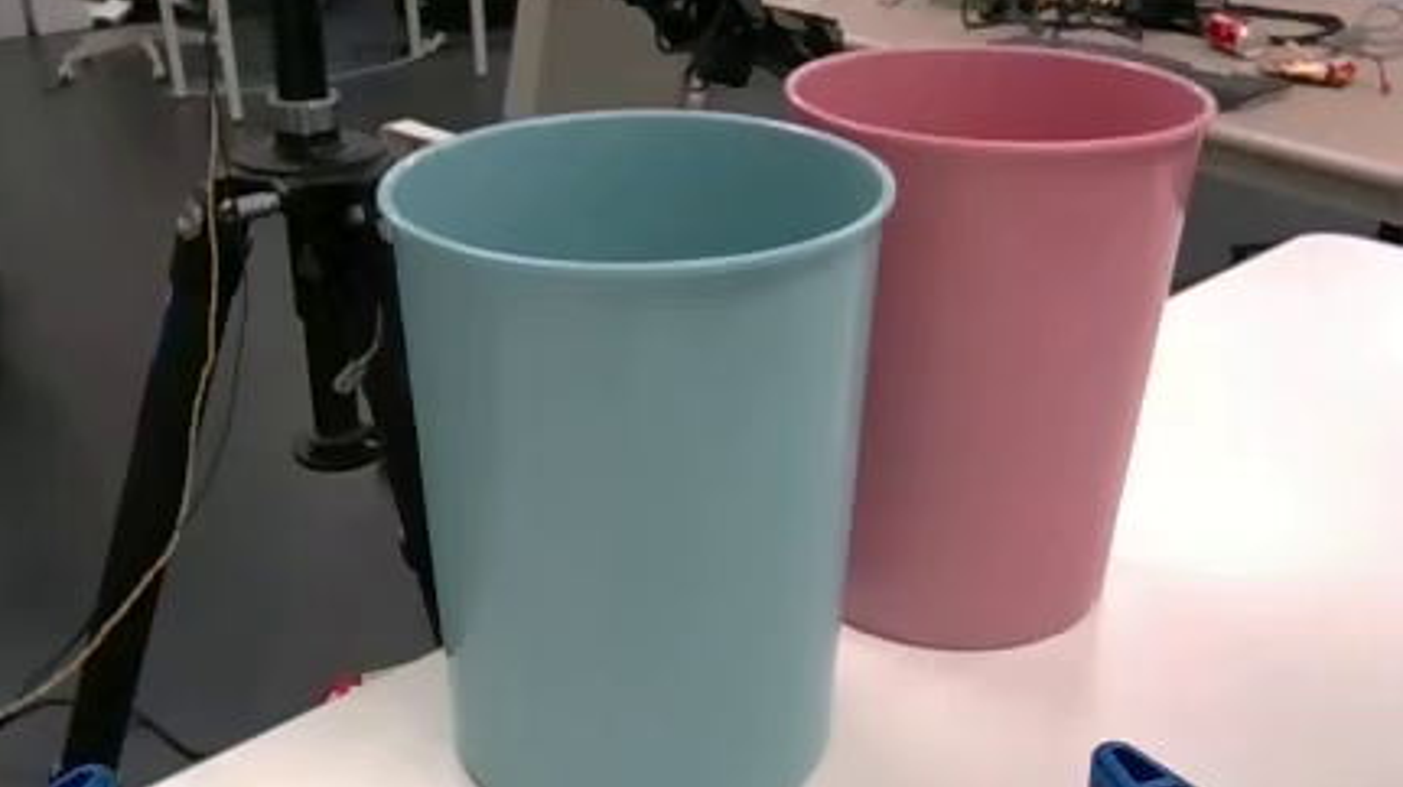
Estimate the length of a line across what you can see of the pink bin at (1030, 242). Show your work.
Real size ≈ 26.5 cm
Opposite edges: (1000, 50), (1000, 645)
Apparent size = 645 − 50 = 595 px
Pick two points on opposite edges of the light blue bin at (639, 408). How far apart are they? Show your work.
Real size ≈ 13.8 cm
Opposite edges: (428, 478), (851, 478)
Apparent size = 851 − 428 = 423 px
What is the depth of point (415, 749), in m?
0.50
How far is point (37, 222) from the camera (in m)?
3.86
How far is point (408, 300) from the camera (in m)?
0.40
